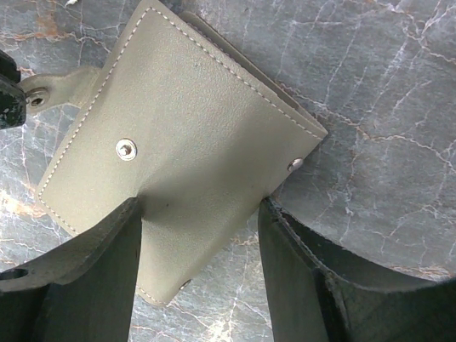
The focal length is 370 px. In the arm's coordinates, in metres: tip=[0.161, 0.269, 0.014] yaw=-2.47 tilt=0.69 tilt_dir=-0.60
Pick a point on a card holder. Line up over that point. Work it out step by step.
Card holder: at (189, 138)
Where the gripper would land: (200, 204)
Error right in the image ≈ -0.002 m
Error up in the image ≈ 0.028 m
Image right, in the arm's axes = (cos(yaw), sin(yaw)) = (cos(-2.47), sin(-2.47)) = (-0.783, -0.622)
Image up, in the arm's axes = (-sin(yaw), cos(yaw)) = (0.622, -0.783)
Move = error right × image right + error up × image up = -0.002 × (-0.783, -0.622) + 0.028 × (0.622, -0.783) = (0.019, -0.021) m
Target = tip + move = (0.161, 0.269) + (0.019, -0.021) = (0.180, 0.248) m
Length of the move = √(0.019² + (-0.021)²) = 0.028 m
Lined up to begin with (within 0.02 m)? 0.028 ≥ 0.02, so no
